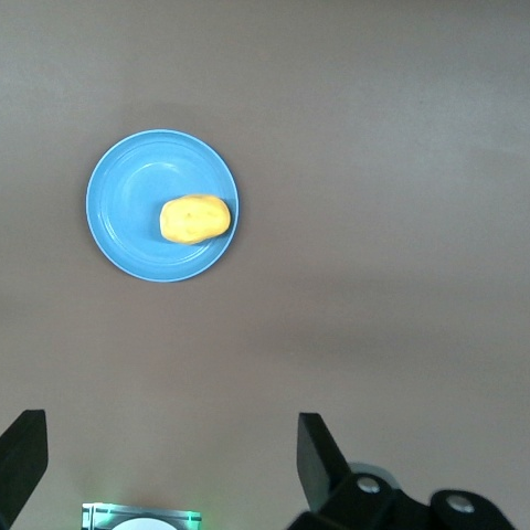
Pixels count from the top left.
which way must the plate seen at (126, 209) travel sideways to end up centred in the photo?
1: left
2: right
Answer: 2: right
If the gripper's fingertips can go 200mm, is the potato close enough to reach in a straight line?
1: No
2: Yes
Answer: 1: No
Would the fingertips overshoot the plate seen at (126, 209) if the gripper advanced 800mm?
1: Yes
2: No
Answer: 1: Yes
